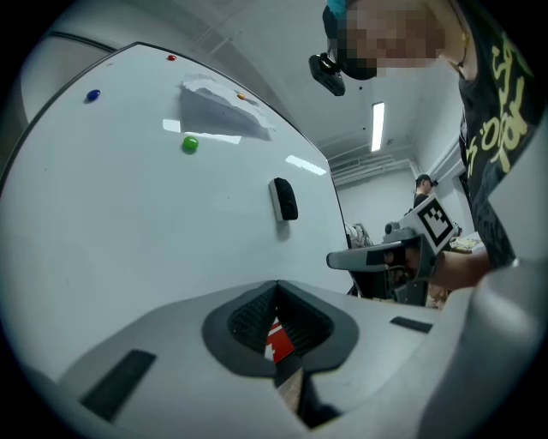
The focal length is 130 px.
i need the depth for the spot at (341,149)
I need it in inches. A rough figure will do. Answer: Roughly 138 inches.
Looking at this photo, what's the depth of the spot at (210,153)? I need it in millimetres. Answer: I'd estimate 234 millimetres.
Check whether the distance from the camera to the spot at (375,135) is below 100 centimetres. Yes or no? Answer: No
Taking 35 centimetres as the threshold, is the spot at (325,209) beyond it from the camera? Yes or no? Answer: Yes
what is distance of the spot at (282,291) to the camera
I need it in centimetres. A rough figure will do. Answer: Roughly 10 centimetres from the viewpoint.
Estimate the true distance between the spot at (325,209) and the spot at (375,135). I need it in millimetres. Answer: The distance is about 2908 millimetres.
